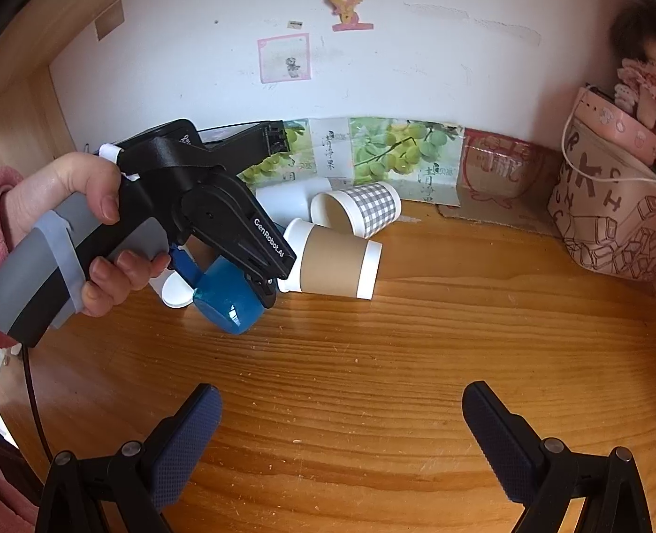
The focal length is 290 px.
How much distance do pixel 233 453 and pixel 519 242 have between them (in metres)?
0.391

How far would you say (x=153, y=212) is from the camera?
14.0 centimetres

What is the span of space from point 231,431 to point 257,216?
16.8cm

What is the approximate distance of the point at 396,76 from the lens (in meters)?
0.310

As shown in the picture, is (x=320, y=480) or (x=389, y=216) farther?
(x=389, y=216)

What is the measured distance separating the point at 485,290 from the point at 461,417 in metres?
0.140

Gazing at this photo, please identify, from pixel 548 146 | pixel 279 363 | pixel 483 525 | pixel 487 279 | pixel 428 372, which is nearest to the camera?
pixel 483 525

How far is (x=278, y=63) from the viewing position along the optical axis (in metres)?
0.324

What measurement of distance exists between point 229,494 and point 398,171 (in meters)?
0.443

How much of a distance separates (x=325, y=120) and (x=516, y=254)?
31.1 cm

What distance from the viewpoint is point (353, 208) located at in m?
0.283

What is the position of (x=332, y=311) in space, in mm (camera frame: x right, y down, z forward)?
(5, 43, 272)

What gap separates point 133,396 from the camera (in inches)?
8.78

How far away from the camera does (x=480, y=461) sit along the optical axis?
15.5cm

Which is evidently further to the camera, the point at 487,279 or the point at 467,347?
the point at 487,279

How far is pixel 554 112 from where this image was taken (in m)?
0.266

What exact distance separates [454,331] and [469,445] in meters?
0.104

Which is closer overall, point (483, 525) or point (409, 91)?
point (483, 525)

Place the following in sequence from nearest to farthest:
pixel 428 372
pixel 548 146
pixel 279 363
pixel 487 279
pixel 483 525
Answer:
pixel 483 525 → pixel 428 372 → pixel 279 363 → pixel 487 279 → pixel 548 146

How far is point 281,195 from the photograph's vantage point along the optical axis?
0.331m

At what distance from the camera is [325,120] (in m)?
0.377

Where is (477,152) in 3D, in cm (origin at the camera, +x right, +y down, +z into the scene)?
(21.0, -17.0, 35.3)

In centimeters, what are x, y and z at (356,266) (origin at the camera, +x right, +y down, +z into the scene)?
(2.3, 0.0, 24.0)
